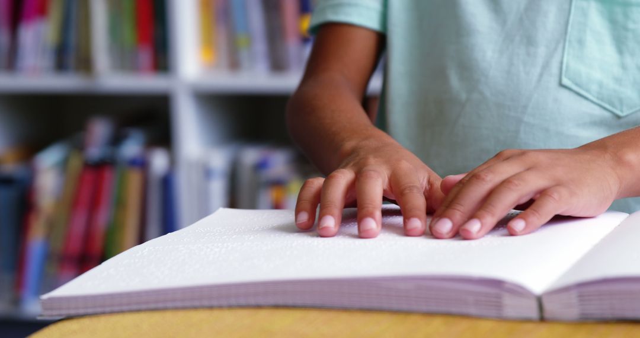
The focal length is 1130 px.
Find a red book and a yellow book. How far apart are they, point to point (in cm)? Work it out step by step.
Red book: pixel (77, 225), depth ≈ 139.9 cm
Yellow book: pixel (133, 207), depth ≈ 138.8 cm
Offset across the image ≈ 7.3 cm
Depth offset = 139.9 − 138.8 = 1.1 cm
Straight-line distance = √(offset across the image² + depth offset²) = √(7.3² + 1.1²) = 7.4 cm
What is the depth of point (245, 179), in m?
1.354
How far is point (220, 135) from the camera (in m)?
1.423
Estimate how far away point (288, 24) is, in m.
1.323
